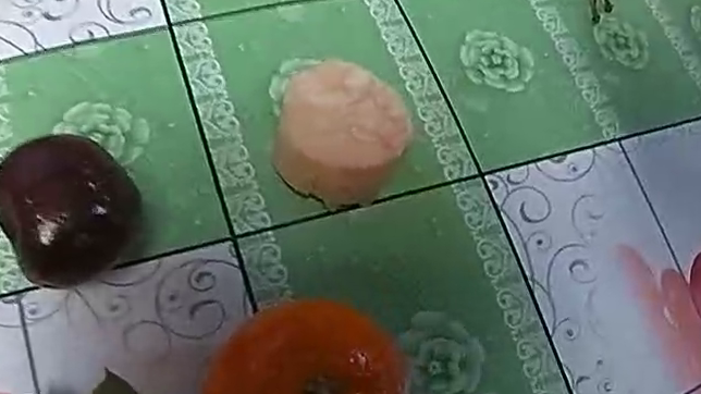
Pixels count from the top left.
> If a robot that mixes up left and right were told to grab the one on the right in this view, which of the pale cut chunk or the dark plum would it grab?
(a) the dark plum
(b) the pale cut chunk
(a)
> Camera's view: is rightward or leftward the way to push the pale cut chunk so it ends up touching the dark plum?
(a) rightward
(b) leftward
(b)
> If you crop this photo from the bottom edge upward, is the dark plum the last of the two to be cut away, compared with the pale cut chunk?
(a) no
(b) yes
(a)
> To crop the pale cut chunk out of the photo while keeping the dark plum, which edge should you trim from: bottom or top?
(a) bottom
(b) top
(b)
